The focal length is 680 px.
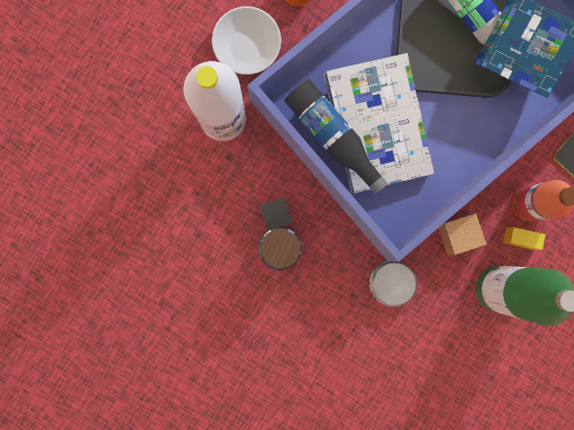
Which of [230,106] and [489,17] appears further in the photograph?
[489,17]

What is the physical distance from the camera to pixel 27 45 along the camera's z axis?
50.62 inches

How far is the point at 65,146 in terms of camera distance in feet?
4.191

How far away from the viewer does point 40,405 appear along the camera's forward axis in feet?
4.107

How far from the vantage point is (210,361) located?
1.262m

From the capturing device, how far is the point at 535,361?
1.273 metres

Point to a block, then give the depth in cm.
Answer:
[275, 214], 124.6 cm

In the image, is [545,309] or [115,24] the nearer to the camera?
[545,309]

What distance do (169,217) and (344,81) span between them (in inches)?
16.18

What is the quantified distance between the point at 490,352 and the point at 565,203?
33.3 centimetres

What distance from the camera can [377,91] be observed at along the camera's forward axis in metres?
1.234

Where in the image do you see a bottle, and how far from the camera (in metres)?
(526, 293), 1.036 metres

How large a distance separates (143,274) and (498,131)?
2.381 feet

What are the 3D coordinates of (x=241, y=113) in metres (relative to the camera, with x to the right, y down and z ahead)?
(-0.078, -0.175, 1.165)

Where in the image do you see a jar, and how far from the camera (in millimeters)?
(280, 248), 1160 millimeters

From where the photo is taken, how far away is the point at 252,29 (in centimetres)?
129.1

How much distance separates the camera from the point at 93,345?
125.9cm

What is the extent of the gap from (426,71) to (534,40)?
0.664 feet

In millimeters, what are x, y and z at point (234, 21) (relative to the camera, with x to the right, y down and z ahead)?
(-99, -367, 1279)
